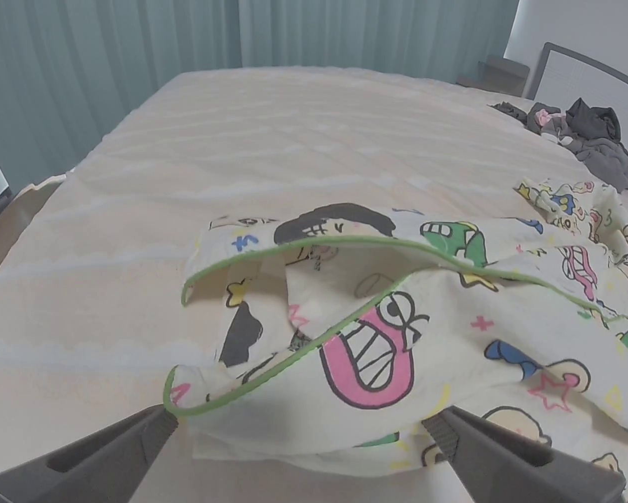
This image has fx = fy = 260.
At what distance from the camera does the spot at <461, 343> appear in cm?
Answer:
The camera sees the spot at <461, 343> at a depth of 8.6 centimetres.
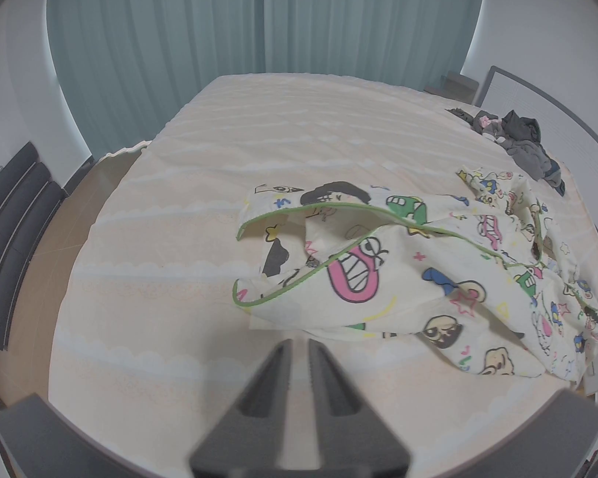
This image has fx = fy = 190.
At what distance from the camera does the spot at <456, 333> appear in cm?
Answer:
The camera sees the spot at <456, 333> at a depth of 9.8 centimetres.
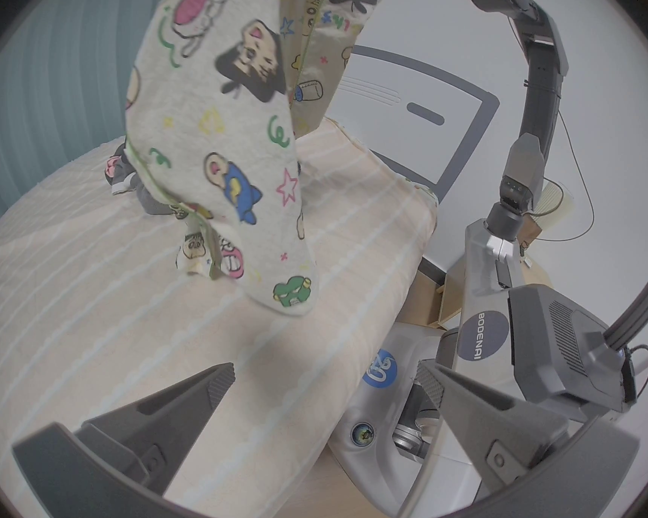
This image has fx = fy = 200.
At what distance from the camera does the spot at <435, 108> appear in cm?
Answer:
The camera sees the spot at <435, 108> at a depth of 56.2 centimetres.
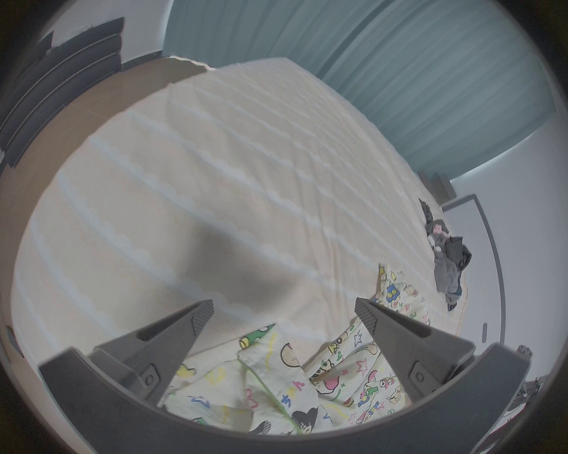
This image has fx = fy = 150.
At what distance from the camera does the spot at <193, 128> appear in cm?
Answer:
The camera sees the spot at <193, 128> at a depth of 19.8 centimetres.
